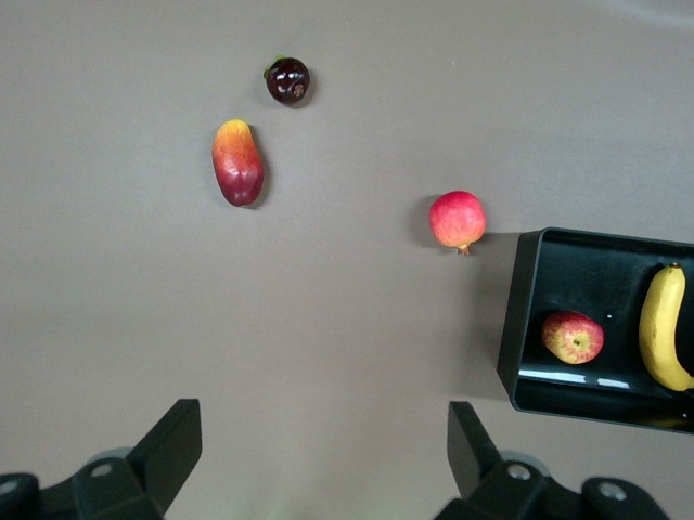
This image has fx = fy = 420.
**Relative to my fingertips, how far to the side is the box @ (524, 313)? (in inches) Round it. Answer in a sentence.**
The side offset from the fingertips to the box @ (524, 313) works out to 9 in to the right.

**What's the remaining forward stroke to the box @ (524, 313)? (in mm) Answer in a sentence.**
The fingertips would draw level with the box @ (524, 313) after a forward move of 380 mm.

